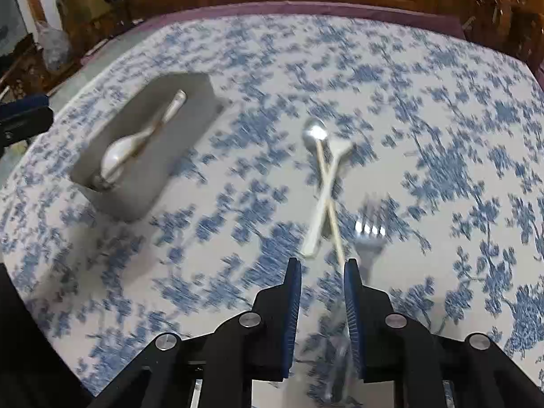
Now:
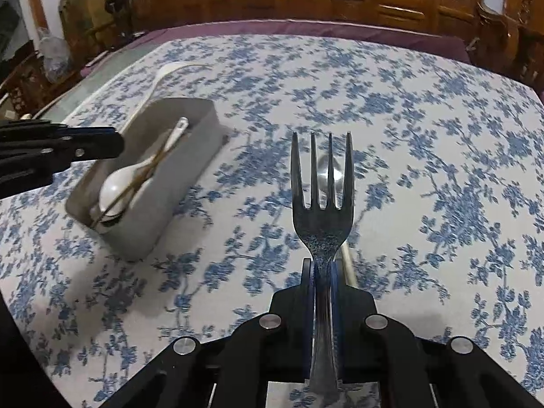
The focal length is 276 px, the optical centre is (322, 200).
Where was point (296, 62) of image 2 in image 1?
[290, 39]
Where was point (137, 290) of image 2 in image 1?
[134, 247]
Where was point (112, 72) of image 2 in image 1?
[111, 58]
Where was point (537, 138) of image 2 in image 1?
[527, 108]
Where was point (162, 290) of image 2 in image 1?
[158, 245]
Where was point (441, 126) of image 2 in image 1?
[427, 93]
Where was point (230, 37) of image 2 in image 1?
[227, 19]
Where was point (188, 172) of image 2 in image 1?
[185, 139]
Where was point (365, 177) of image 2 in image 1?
[350, 138]
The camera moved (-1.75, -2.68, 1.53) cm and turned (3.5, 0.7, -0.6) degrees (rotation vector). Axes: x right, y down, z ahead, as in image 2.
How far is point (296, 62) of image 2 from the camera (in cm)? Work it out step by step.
In image 1: (290, 39)
Lens distortion: too large to triangulate
Estimated depth ≈ 49.1 cm
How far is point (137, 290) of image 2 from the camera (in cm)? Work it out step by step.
In image 1: (134, 247)
Lens distortion: too large to triangulate
Estimated depth ≈ 20.9 cm
